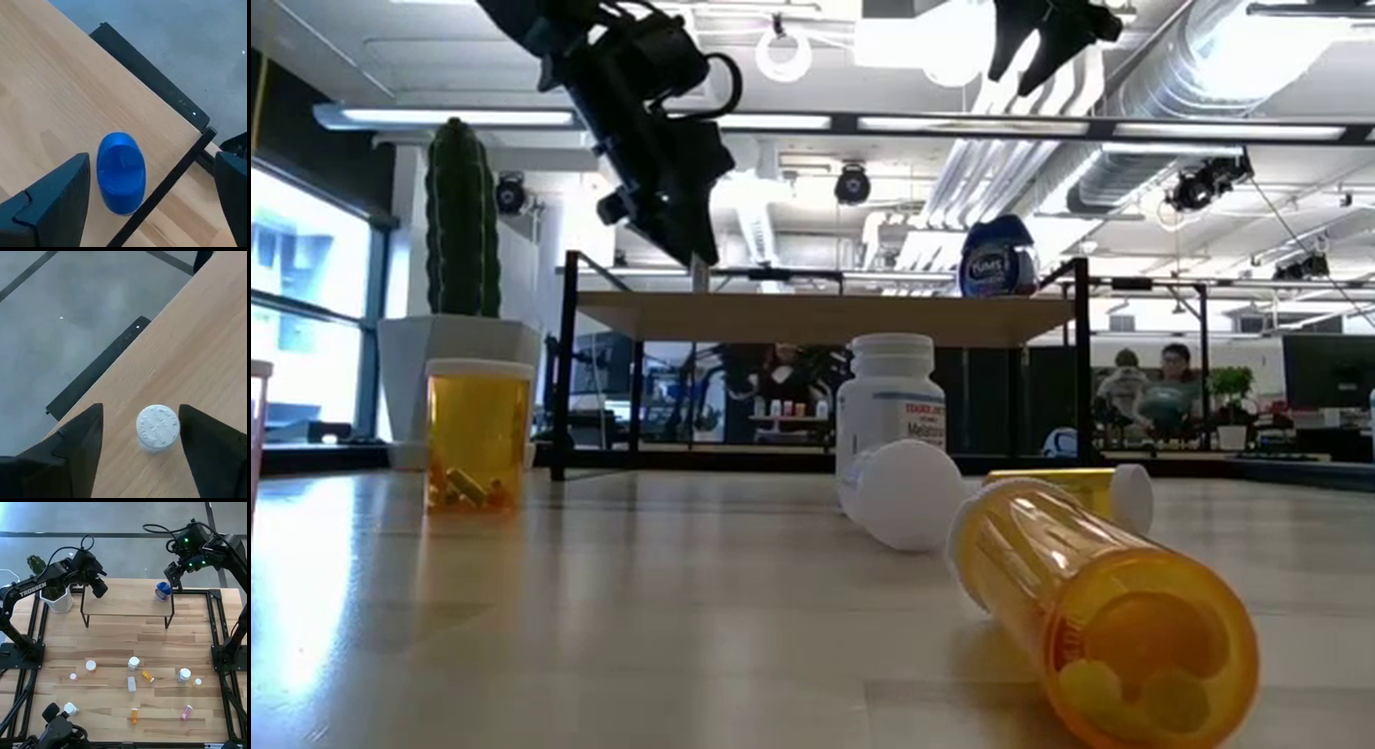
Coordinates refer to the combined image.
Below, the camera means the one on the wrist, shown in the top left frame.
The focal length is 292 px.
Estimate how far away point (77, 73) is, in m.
0.353
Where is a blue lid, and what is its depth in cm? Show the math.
Position in the image: (122, 172)
Edges: (96, 176), (145, 170)
Apparent span = √((145 − 96)² + (176 − 170)²) = 49 px
Real span ≈ 4.0 cm
Depth = focal length × real span / apparent span = 292 × 4.0 / 49 = 23.8 cm
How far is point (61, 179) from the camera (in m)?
0.081
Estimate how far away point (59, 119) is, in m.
0.336
